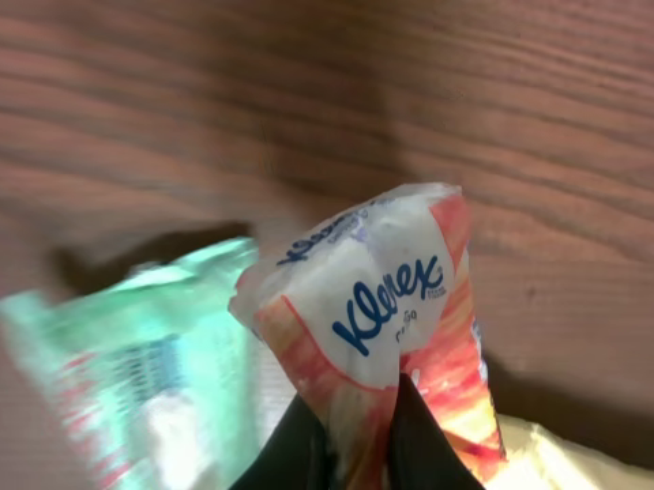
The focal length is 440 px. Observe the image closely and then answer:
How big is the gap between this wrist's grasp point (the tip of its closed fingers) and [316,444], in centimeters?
2.6

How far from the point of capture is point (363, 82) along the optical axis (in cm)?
17.5

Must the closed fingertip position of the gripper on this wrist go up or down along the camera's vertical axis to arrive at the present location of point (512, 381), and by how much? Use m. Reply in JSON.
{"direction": "down", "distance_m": 0.032}

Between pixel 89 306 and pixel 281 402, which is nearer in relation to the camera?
pixel 89 306

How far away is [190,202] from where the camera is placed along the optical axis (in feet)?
0.562

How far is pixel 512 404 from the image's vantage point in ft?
0.685

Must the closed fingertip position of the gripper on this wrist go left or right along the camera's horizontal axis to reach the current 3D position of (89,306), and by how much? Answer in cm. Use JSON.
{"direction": "left", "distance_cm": 7.9}

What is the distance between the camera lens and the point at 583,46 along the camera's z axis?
0.187m

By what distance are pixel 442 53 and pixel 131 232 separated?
5.55 inches

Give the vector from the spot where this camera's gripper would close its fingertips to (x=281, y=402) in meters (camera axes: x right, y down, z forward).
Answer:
(-0.023, 0.032, 0.092)

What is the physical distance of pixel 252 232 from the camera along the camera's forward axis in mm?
177

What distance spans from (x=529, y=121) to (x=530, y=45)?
0.032 metres

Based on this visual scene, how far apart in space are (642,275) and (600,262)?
0.088ft

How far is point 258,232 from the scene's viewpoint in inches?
6.97

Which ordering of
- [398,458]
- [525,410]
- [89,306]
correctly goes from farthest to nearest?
[525,410] > [89,306] > [398,458]

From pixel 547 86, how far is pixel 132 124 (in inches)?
6.68

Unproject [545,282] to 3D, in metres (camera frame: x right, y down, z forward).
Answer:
(0.102, 0.018, 0.201)

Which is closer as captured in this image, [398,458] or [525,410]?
[398,458]

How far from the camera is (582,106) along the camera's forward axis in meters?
0.191

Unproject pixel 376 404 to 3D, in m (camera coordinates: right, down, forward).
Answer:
(0.009, 0.028, 0.077)

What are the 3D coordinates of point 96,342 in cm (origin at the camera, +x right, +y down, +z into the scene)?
(-7.2, 3.1, 14.2)

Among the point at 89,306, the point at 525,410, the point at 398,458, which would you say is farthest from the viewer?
the point at 525,410

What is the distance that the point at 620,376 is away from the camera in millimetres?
217

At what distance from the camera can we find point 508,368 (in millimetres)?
205

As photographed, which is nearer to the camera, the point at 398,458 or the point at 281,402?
the point at 398,458

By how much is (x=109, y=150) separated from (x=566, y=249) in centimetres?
19.7

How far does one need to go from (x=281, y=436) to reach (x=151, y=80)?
0.141 m
